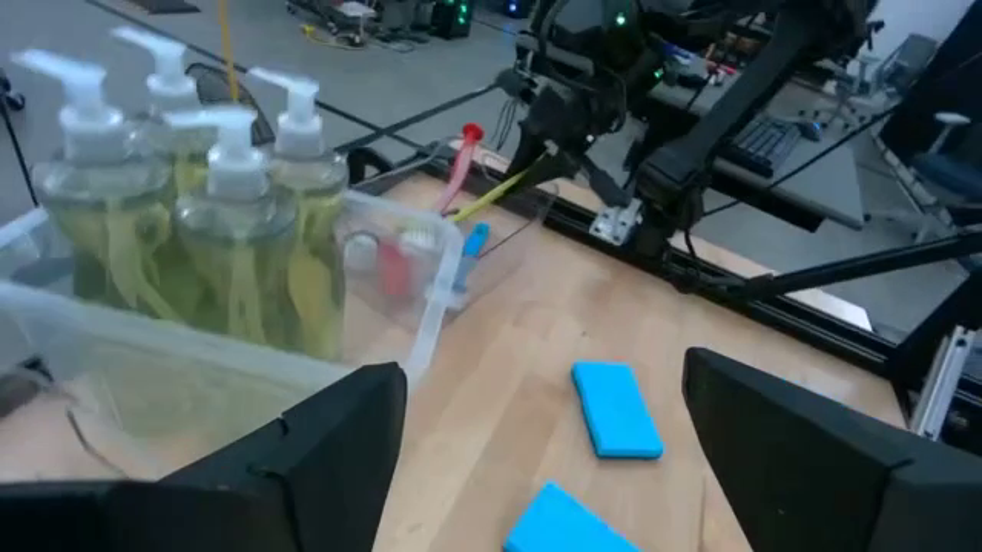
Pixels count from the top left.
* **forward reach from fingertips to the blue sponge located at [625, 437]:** 0.273m
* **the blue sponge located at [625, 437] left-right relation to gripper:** right
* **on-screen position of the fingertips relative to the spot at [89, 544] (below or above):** above
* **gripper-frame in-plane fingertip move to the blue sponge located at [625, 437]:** 0.105m to the right; 0.228m down
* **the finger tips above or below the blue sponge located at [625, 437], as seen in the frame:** above
